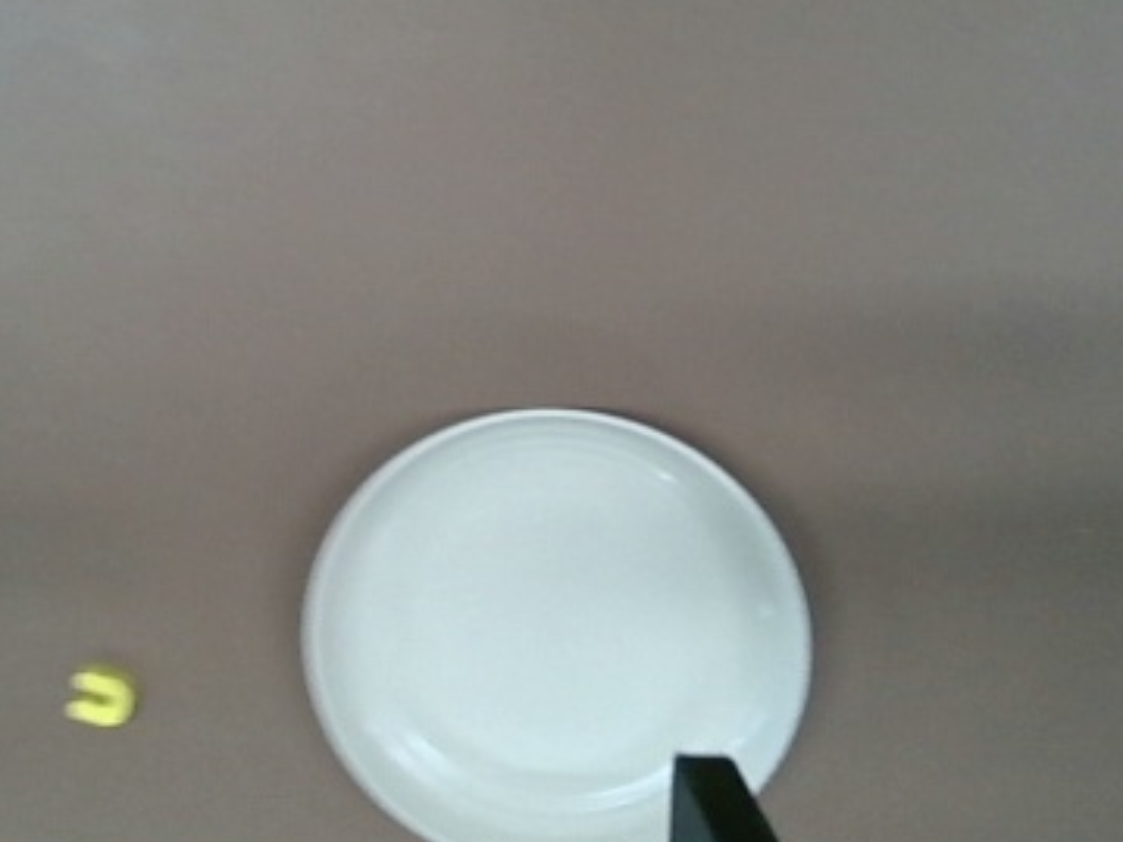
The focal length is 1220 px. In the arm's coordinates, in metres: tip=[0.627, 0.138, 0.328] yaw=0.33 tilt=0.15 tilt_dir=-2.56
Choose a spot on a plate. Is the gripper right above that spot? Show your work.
Plate: at (555, 602)
Where the gripper would land: (488, 362)
Gap right in the image ≈ 0.028 m
Gap up in the image ≈ -0.100 m
Image right, in the arm's axes = (cos(yaw), sin(yaw)) = (cos(0.33), sin(0.33)) = (0.946, 0.324)
Image up, in the arm's axes = (-sin(yaw), cos(yaw)) = (-0.324, 0.946)
Move = gap right * image right + gap up * image up = 0.028 * (0.946, 0.324) + (-0.100) * (-0.324, 0.946) = (0.059, -0.086) m
Target = tip + move = (0.627, 0.138) + (0.059, -0.086) = (0.686, 0.052) m
Distance to move = sqrt(0.059^2 + (-0.086)^2) = 0.104 m
Lined up (within 0.02 m)? 0.104 >= 0.02, so no
